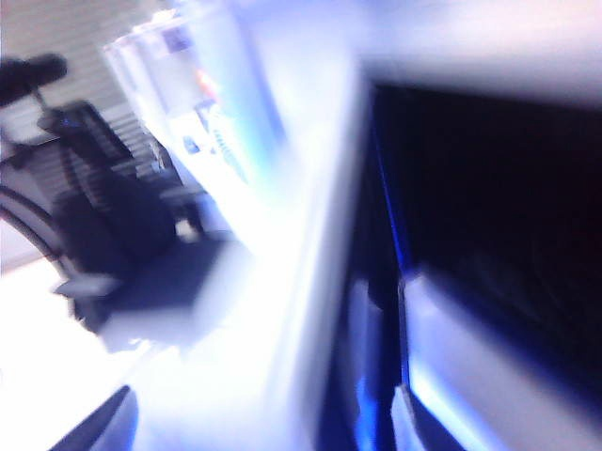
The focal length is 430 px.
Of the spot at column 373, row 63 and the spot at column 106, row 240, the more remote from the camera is the spot at column 106, row 240.
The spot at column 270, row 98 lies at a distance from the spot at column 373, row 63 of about 0.19 m.
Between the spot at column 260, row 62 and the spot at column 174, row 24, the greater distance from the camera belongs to the spot at column 174, row 24.
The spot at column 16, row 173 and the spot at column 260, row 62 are 1.21 m apart.
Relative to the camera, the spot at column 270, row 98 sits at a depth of 0.53 m.
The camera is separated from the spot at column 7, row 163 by 1.35 m.
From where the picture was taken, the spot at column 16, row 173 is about 1.36 m away.
